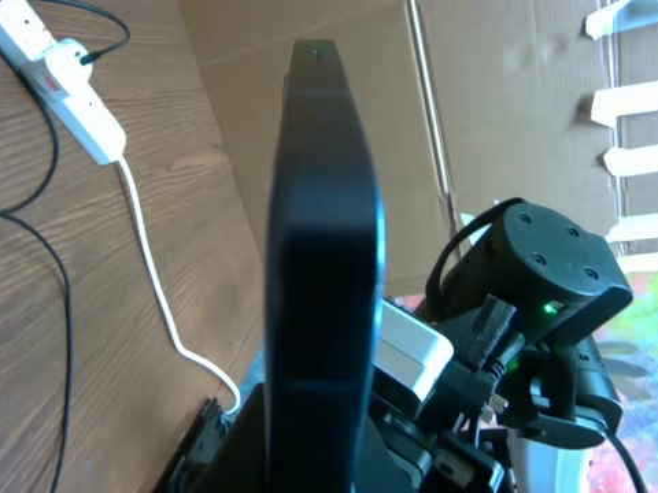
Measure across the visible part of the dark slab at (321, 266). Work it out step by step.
True span ~ 1.2 cm
Edges: (266, 266), (383, 266)
Apparent span = 383 - 266 = 117 px
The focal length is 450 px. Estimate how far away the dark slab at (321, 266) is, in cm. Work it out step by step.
Depth = focal length * true span / apparent span = 450 * 1.2 / 117 = 4.6 cm
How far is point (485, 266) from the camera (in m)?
0.222
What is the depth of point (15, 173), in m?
0.472
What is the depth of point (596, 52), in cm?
79.0
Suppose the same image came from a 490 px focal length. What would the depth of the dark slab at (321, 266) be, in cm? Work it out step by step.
Depth = focal length * true span / apparent span = 490 * 1.2 / 117 = 5.0 cm
